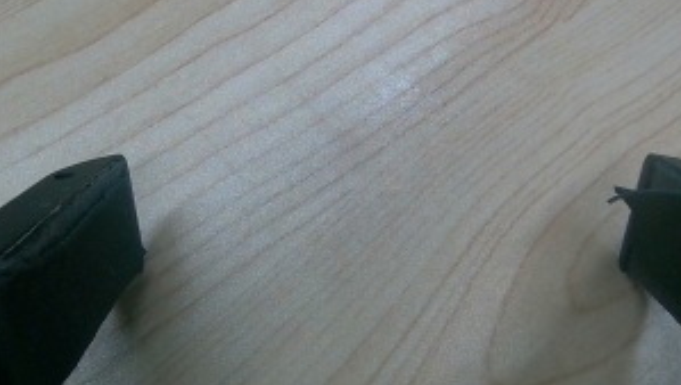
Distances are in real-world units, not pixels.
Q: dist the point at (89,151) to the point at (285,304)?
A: 5.4 cm
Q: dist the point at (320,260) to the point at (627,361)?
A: 6.2 cm
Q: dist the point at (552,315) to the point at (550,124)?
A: 4.2 cm
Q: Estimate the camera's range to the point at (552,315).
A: 9.7 cm
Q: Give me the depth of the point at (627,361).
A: 9.4 cm
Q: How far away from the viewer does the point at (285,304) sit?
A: 9.7 cm
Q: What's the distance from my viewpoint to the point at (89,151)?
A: 10.7 cm
